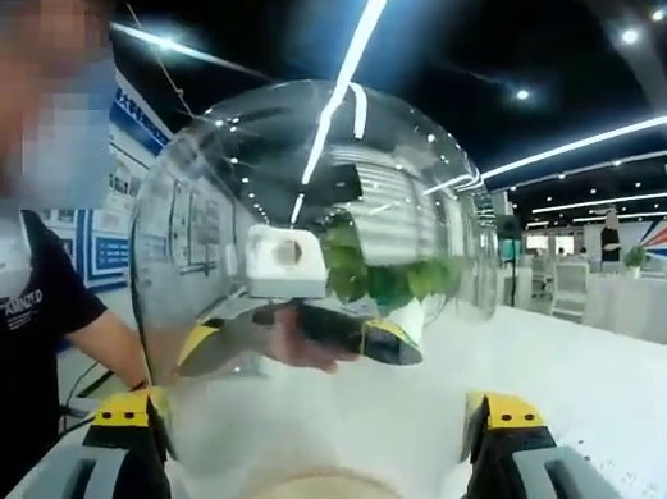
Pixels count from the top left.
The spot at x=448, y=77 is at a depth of 224 centimeters.
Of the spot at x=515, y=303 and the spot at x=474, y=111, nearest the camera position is the spot at x=474, y=111.
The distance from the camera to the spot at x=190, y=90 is 244 centimeters.
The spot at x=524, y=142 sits 289 centimeters from the camera.
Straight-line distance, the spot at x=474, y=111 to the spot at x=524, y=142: 99 centimeters.
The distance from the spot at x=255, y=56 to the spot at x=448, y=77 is 197 centimeters.
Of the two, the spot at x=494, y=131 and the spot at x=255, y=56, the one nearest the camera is the spot at x=255, y=56.
